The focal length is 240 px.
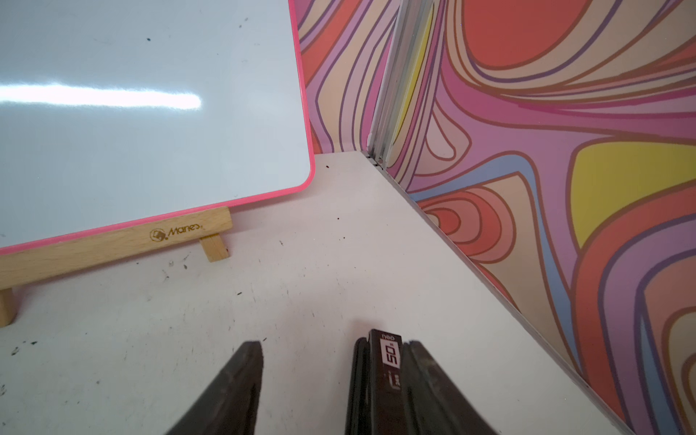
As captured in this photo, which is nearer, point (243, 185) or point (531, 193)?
point (243, 185)

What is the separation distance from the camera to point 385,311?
0.237 meters

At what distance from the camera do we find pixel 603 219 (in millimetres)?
220

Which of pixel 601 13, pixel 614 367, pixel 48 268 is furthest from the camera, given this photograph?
pixel 614 367

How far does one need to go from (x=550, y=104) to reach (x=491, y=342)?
22.7 cm

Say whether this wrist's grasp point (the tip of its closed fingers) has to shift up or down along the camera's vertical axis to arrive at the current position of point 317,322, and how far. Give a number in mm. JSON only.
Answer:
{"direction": "down", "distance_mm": 37}

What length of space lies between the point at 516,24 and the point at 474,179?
6.25 inches

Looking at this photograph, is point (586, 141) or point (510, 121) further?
point (510, 121)

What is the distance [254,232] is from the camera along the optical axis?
277 mm

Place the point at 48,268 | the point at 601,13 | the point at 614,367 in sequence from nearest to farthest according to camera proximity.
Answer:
the point at 48,268, the point at 601,13, the point at 614,367

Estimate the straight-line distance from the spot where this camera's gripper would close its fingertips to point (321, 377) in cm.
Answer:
11.3

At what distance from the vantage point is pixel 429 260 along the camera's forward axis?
0.992ft

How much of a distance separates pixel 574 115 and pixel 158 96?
1.172ft

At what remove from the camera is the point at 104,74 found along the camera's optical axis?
0.163 m

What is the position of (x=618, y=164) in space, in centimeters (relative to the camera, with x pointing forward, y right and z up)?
(20.7, 23.8, 4.1)

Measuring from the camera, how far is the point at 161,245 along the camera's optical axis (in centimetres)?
19.0

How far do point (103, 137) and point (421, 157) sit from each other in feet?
1.266

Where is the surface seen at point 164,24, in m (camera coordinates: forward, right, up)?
(0.174, -0.124, 0.128)

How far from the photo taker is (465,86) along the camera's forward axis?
1.043 ft

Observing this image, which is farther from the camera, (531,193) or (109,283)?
(531,193)

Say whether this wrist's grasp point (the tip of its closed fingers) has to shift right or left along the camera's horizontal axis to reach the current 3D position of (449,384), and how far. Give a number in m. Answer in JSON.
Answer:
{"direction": "right", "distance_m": 0.032}

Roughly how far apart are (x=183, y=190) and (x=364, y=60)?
0.342m

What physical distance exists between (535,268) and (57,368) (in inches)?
16.94

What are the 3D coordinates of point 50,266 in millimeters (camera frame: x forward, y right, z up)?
(159, -188, -30)

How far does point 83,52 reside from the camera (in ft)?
0.510

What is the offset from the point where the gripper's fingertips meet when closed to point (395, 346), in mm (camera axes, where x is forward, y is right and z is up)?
(91, 43, -42)

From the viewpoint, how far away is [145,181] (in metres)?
0.186
